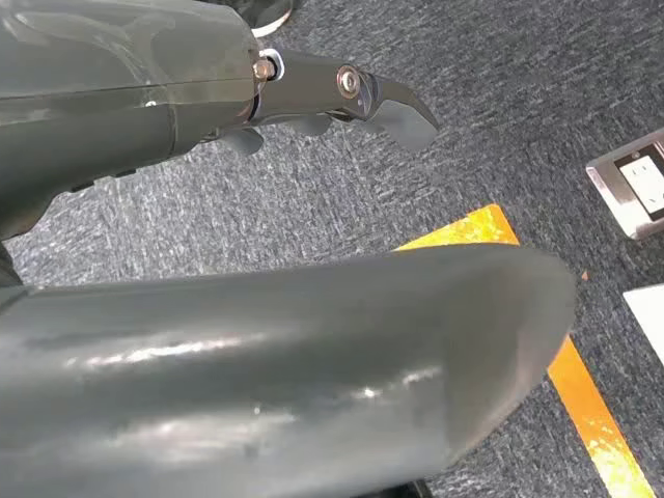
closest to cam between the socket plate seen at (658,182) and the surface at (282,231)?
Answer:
Weighing the socket plate seen at (658,182) against the surface at (282,231) for camera distance, the nearer is the socket plate seen at (658,182).
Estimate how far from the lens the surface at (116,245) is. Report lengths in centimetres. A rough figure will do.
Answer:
The surface at (116,245) has a depth from the camera of 101 centimetres.
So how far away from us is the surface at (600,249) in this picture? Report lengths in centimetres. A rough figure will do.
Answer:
Looking through the camera, the surface at (600,249) is about 73 centimetres away.
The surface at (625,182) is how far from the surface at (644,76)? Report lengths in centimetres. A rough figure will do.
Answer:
From the surface at (644,76) to the surface at (625,182) it is 19 centimetres.
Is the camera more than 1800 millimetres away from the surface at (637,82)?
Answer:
no
